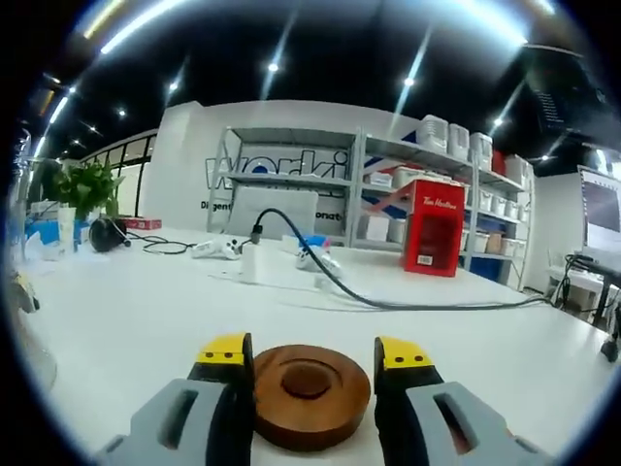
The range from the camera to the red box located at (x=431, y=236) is 0.52 m.
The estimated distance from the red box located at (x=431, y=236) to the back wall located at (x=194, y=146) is 3.19 m.
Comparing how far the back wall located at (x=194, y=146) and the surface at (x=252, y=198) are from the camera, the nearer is the surface at (x=252, y=198).
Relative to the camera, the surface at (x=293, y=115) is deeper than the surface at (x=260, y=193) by 1.38 m.
